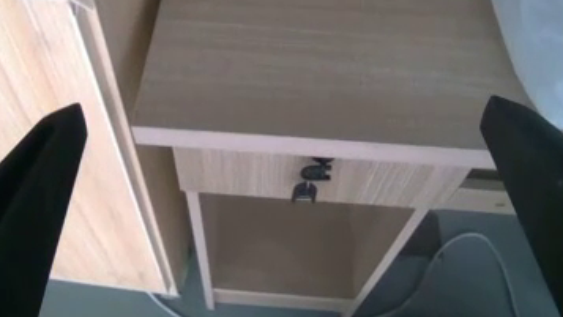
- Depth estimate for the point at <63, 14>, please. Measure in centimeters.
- 39.1 centimeters
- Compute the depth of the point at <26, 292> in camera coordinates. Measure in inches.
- 3.8 inches
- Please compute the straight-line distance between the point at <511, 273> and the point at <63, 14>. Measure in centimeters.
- 108.4 centimeters
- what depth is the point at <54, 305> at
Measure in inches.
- 41.1 inches
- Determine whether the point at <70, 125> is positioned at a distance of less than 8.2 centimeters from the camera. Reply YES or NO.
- NO
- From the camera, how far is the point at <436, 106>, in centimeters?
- 48.7 centimeters
